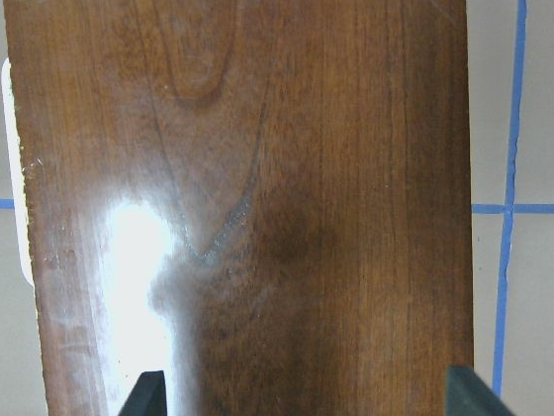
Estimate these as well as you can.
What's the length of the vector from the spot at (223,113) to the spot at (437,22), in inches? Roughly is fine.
Roughly 5 in.
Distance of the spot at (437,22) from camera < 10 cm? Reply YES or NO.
NO
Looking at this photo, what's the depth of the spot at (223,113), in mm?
About 263 mm from the camera.
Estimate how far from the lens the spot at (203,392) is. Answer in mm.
Its depth is about 276 mm.
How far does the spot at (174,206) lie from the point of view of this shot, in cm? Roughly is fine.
That's 27 cm.
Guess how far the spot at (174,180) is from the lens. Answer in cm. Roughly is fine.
Approximately 26 cm.
